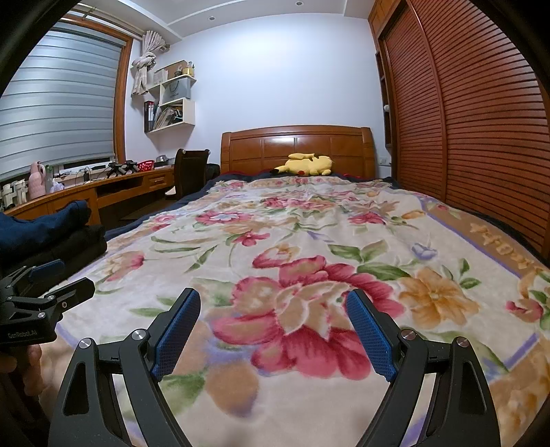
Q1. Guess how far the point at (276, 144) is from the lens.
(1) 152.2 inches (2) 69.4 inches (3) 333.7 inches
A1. (2)

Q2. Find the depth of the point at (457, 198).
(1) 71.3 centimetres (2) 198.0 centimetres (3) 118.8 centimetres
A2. (1)

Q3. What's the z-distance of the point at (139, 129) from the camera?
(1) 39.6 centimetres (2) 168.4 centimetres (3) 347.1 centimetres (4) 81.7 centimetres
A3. (2)

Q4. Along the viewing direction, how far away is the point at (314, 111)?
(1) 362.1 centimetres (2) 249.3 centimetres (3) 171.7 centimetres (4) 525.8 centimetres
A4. (3)

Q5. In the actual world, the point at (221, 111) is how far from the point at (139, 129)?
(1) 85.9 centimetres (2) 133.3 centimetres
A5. (1)

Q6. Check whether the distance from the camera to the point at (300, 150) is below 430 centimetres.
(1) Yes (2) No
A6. (1)

